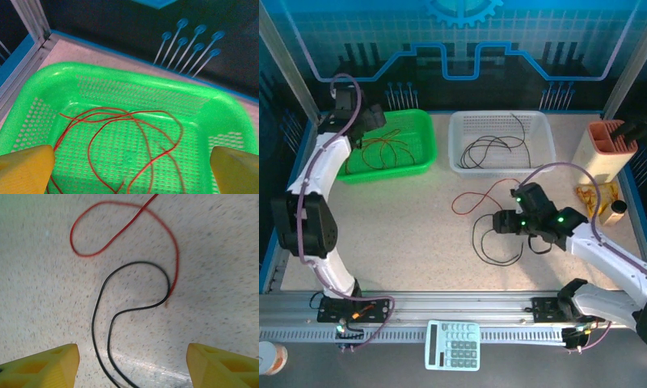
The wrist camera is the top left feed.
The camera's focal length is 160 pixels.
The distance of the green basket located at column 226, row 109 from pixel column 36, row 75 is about 0.326 metres.
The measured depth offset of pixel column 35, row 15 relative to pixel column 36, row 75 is 0.132 metres.
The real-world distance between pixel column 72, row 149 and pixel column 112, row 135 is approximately 0.078 metres.
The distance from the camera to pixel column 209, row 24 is 0.292 metres.
